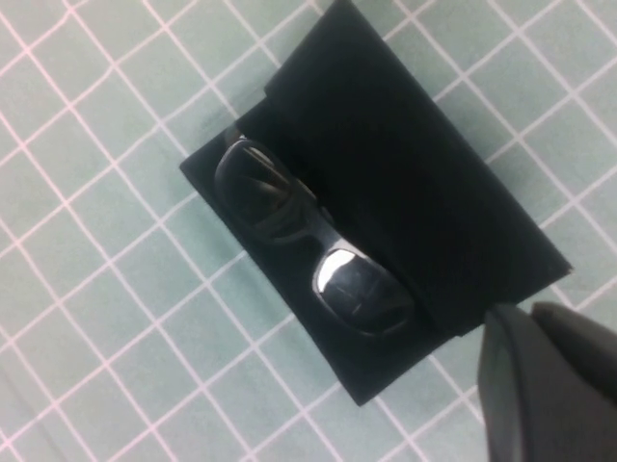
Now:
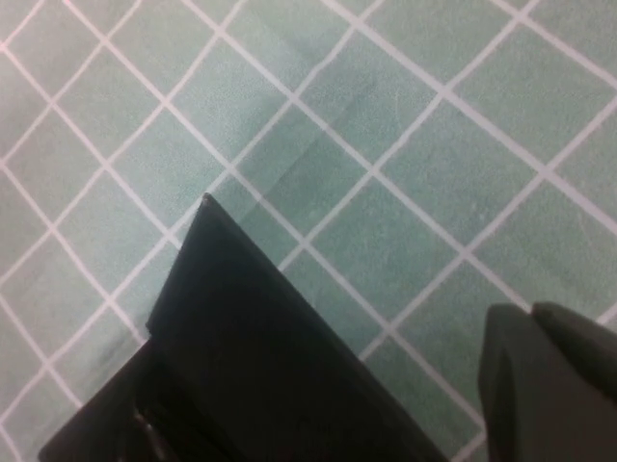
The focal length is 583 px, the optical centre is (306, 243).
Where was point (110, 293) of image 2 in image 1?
[212, 79]
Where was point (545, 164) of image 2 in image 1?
[517, 27]
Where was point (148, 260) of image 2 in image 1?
[243, 59]
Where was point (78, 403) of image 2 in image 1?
[183, 153]
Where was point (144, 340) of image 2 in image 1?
[236, 113]
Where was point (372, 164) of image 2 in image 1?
[410, 12]
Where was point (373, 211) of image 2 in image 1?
[408, 43]
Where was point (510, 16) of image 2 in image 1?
out of view
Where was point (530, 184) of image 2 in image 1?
[507, 38]
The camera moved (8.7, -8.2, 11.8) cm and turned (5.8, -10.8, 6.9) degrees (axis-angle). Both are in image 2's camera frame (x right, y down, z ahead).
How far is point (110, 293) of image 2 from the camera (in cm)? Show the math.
Match in image 1: (212, 79)
Lens distortion: small
With the camera's turn undone = (212, 79) rotated by (-5.8, 10.8, -6.9) degrees = (309, 149)
Parallax in x = 309 − 110 = 199 px
Pixels from centre = 309 − 306 = 3 px
Depth = (focal length × move right − pixels from centre × move ahead) / parallax = (583 × 8.7 − 3 × 11.8) / 199 = (5072.1 − 35.4) / 199 = 5036.7 / 199 = 25.3 cm
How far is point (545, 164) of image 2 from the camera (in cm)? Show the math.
Match in image 1: (517, 27)
Lens distortion: small
With the camera's turn undone = (517, 27) rotated by (-5.8, 10.8, -6.9) degrees = (615, 45)
Parallax in y = 45 − 164 = -119 px
Pixels from centre = 45 − 243 = -198 px
Depth = (focal length × move down − pixels from centre × move ahead) / parallax = (583 × (-8.2) − (-198) × 11.8) / (-119) = (-4780.6 − (-2336.4)) / (-119) = -2444.2 / (-119) = 20.5 cm
